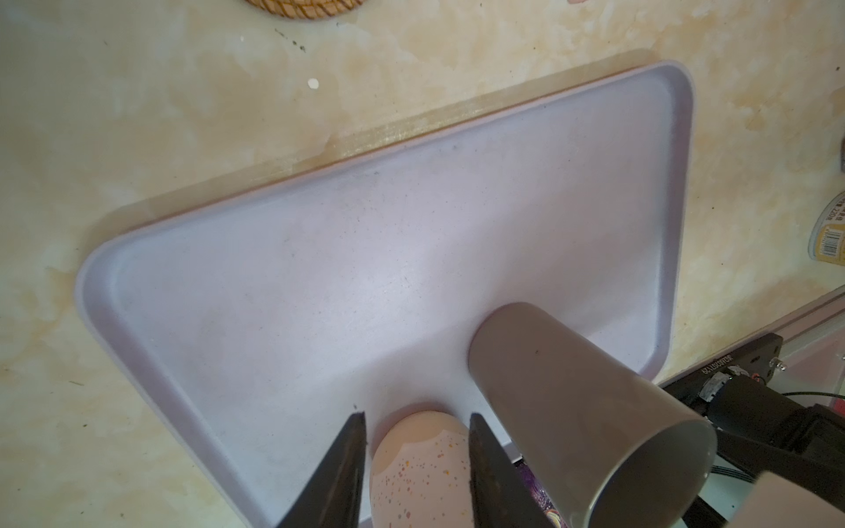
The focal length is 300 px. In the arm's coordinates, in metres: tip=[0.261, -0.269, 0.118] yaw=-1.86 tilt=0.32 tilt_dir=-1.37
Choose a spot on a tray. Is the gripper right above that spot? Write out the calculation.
Tray: pixel (295, 306)
Spot straight below the gripper: (366, 291)
Offset right in the picture ≈ -0.043 m
Offset up in the picture ≈ -0.005 m
Picture right, in the arm's axes = (cos(yaw), sin(yaw)) = (cos(-1.86), sin(-1.86)) = (-0.285, -0.958)
Picture up, in the arm's axes = (-sin(yaw), cos(yaw)) = (0.958, -0.285)
Move = offset right × picture right + offset up × picture up = -0.043 × (-0.285, -0.958) + (-0.005) × (0.958, -0.285) = (0.007, 0.043) m
New position = tip + move = (0.261, -0.269) + (0.007, 0.043) = (0.268, -0.226) m
Length of the move = √(0.007² + 0.043²) = 0.044 m
Lined up (within 0.02 m)? 0.044 ≥ 0.02, so no
